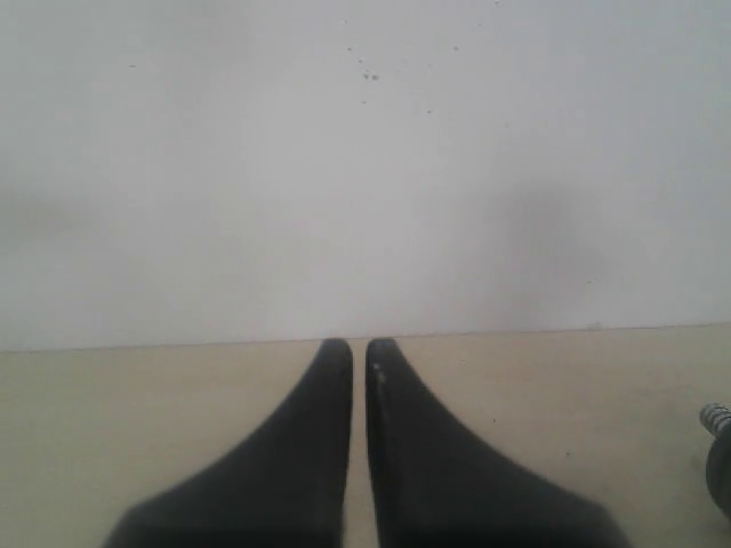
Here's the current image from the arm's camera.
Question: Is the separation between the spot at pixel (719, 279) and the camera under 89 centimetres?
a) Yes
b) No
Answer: a

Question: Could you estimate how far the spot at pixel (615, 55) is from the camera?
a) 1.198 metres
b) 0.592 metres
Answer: b

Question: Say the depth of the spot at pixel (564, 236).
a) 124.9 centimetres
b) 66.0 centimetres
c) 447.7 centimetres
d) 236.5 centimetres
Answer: b

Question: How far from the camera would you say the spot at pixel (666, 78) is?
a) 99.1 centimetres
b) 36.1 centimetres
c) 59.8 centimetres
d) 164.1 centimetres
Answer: c

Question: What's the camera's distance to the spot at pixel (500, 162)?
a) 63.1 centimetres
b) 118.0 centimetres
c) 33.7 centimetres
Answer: a

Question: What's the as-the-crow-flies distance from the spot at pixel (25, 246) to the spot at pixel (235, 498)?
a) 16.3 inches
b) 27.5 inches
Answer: b

